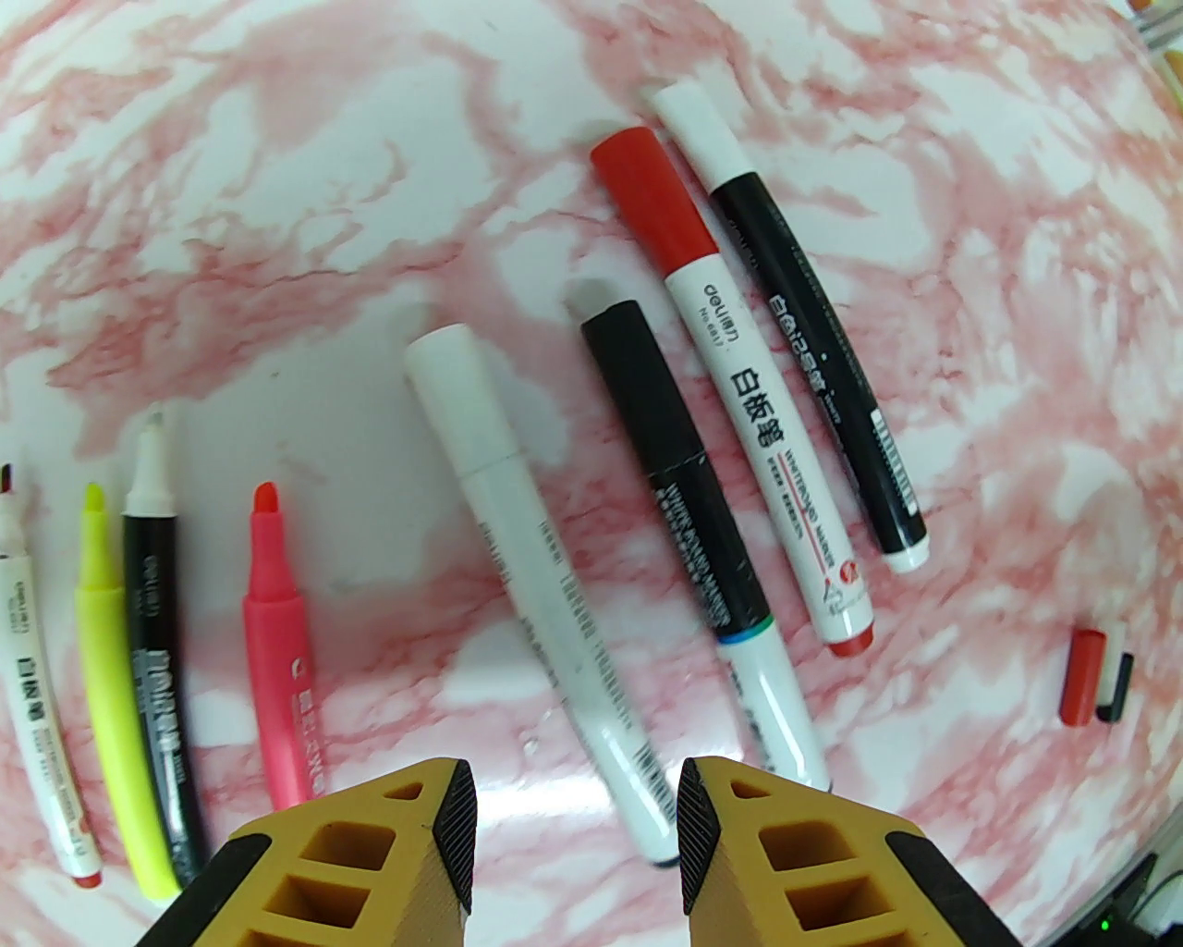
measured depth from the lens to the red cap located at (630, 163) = 14 centimeters
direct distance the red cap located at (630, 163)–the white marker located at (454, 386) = 7 centimeters
